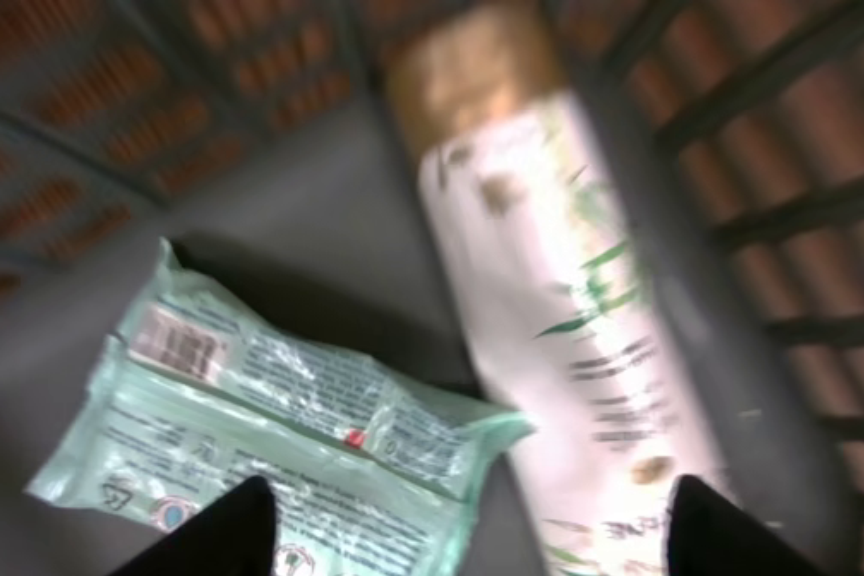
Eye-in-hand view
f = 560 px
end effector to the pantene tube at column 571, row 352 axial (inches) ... 2.3
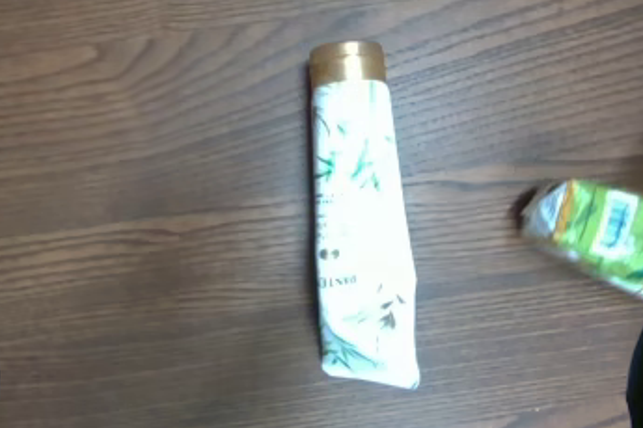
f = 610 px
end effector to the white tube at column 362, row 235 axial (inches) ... 8.8
